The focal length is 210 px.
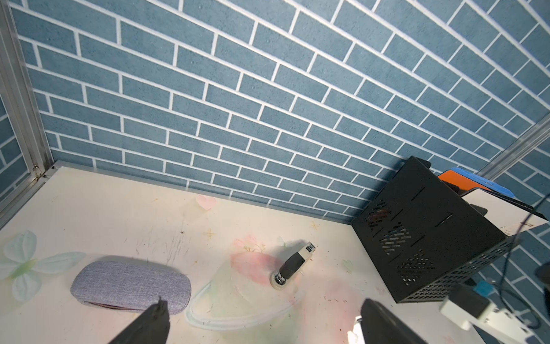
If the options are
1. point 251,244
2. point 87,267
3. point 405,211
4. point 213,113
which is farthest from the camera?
point 405,211

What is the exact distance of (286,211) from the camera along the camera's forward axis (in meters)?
0.635

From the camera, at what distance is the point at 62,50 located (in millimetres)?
349

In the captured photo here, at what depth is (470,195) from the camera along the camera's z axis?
17.73 inches

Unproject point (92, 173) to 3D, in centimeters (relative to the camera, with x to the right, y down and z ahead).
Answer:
(-40.6, 0.4, 43.6)

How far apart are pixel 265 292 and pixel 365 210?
41.6 cm

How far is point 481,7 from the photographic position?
1.391ft

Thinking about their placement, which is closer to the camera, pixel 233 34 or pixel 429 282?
pixel 233 34

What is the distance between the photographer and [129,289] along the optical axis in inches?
11.11

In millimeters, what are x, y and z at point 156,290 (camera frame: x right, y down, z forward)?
(-183, 172, 297)

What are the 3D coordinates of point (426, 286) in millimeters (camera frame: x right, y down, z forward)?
(354, 252, 482)

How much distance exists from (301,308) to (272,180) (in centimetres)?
30.0

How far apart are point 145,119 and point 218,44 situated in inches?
8.27

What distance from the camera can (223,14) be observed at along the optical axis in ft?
1.194

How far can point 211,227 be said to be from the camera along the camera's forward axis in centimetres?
46.4

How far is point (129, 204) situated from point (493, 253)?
2.481 feet

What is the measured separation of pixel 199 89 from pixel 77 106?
243mm

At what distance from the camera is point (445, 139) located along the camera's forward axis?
23.35 inches

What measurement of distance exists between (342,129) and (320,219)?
0.912 feet

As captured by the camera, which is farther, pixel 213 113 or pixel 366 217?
pixel 366 217

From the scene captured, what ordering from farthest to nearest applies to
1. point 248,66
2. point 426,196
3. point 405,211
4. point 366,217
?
1. point 366,217
2. point 405,211
3. point 426,196
4. point 248,66

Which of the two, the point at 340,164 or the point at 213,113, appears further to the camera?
the point at 340,164

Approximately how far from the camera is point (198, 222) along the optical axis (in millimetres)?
458
